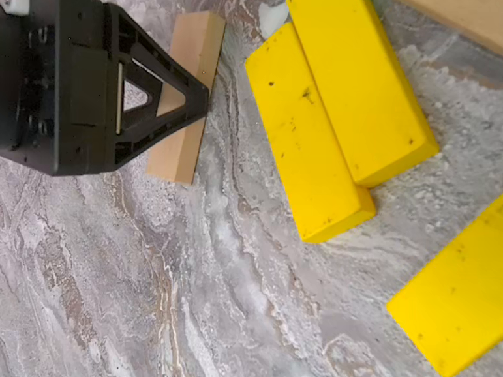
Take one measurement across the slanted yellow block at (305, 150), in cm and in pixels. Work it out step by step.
Actual span ≈ 9.2 cm
Endpoints: (259, 47), (342, 231)
Span in pixels = √((342 − 259)² + (231 − 47)²) = 202 px
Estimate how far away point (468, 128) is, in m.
0.159
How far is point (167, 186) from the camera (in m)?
0.273
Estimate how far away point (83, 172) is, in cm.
17.5
